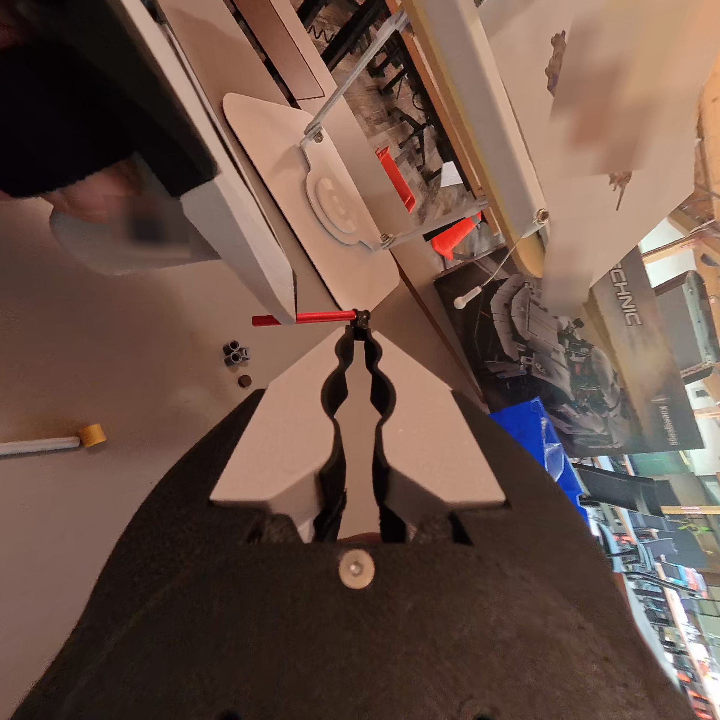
**What's the length of the vector from point x=537, y=420 to point x=114, y=520, in centimeters? Answer in JSON.**
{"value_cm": 42.3}

**What's the length of the vector from point x=421, y=482 to point x=207, y=617, in centimeters? Answer in JSON.**
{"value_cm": 4.4}

**What's the length of the vector from point x=350, y=456 to point x=378, y=88, in centimeters? Answer in JSON.**
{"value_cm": 425.8}

**Determine whether point x=114, y=520 is positioned at a distance of less than 6cm from the camera. Answer in JSON.**
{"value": false}

**Let me know the depth of point x=350, y=456. (Unit: centimeters) Answer in JSON.**
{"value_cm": 25.2}

**Estimate the camera's range to point x=378, y=88. (Unit: centimeters) Answer in JSON.**
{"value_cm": 325.7}

